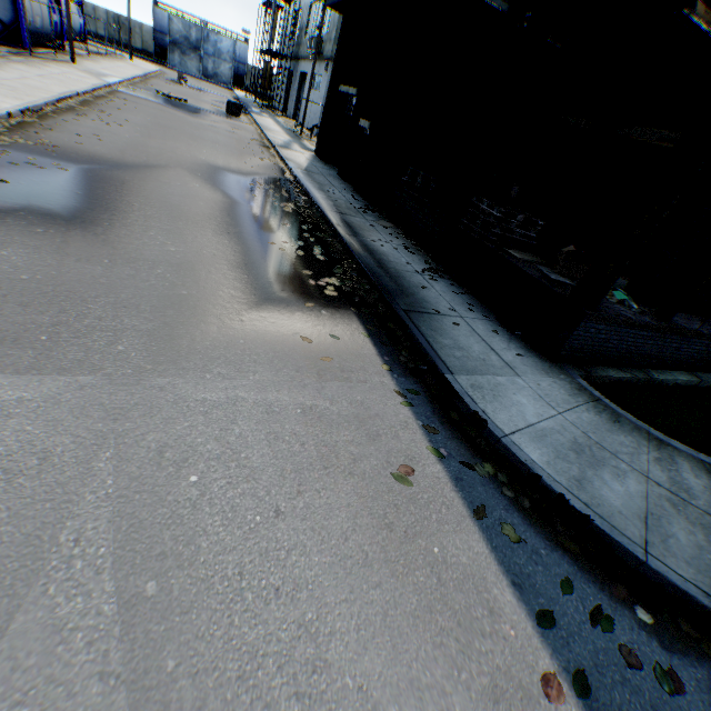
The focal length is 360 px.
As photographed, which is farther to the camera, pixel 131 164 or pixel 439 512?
pixel 131 164

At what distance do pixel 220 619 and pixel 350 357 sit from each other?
328 cm

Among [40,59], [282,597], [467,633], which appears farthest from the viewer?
[40,59]

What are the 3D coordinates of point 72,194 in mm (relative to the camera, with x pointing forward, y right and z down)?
(6473, -5148, -2923)

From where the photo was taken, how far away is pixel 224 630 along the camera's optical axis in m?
2.15

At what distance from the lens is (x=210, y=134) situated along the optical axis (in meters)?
15.9

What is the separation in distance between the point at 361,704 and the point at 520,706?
108cm

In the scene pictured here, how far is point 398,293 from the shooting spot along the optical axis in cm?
684

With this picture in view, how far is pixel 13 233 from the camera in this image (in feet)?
16.1

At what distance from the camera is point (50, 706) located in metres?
1.73

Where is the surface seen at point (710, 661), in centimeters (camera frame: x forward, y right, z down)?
(294, 293, 253)

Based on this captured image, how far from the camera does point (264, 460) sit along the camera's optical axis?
10.5 feet

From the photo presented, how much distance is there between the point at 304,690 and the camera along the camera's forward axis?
205 centimetres

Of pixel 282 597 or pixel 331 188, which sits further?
pixel 331 188

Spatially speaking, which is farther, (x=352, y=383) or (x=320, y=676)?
(x=352, y=383)

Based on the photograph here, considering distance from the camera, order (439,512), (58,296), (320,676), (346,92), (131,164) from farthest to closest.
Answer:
(346,92) → (131,164) → (58,296) → (439,512) → (320,676)

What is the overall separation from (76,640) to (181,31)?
6598 cm

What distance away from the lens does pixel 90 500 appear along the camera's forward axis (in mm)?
2506

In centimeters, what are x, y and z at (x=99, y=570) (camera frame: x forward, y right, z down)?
(221, -159, 133)

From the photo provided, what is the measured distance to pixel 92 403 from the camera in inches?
123

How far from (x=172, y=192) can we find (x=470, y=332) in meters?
7.34

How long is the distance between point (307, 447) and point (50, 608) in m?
1.99

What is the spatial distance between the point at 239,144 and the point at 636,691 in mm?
19377
